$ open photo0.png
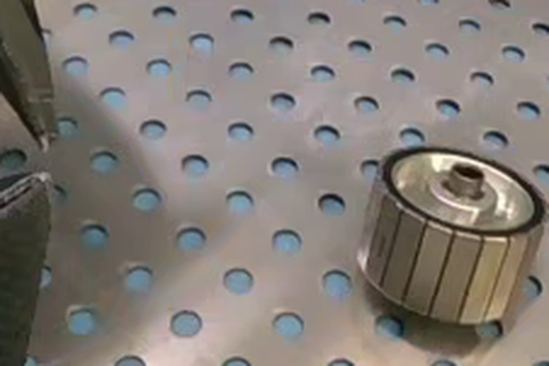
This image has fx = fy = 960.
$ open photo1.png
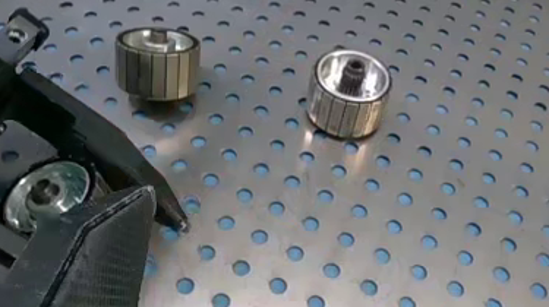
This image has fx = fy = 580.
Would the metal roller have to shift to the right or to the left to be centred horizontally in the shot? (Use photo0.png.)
Left
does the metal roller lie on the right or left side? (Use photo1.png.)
Left
